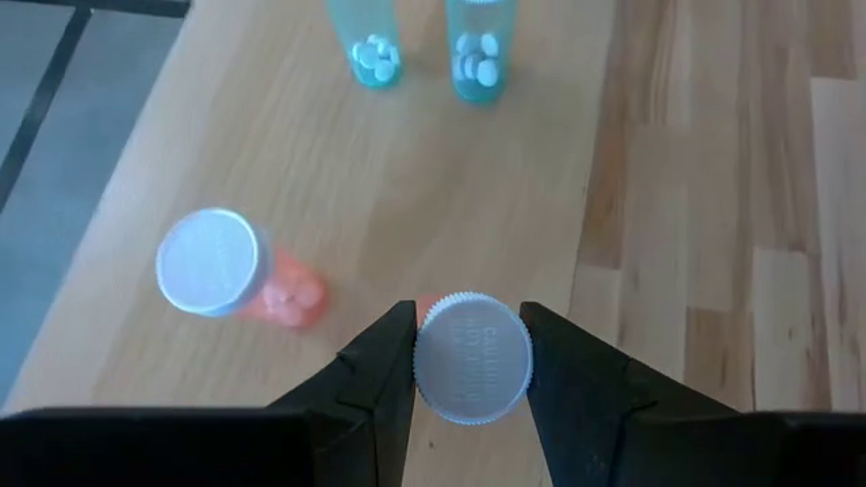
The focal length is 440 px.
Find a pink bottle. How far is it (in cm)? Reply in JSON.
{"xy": [226, 276], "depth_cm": 10.7}
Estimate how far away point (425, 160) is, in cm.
17.8
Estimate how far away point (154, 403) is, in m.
0.16
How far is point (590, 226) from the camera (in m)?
0.32
